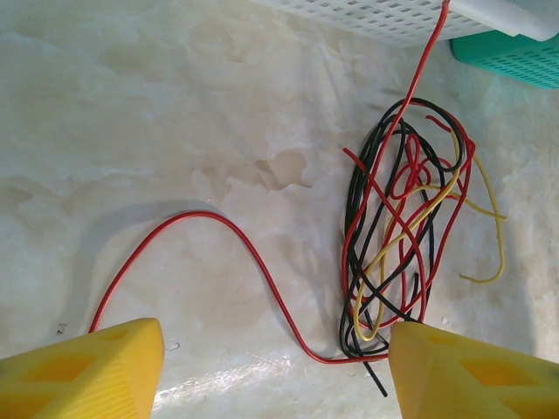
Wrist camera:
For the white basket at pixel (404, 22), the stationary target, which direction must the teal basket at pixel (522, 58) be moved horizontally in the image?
left
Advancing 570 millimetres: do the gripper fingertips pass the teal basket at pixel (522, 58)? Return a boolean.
true
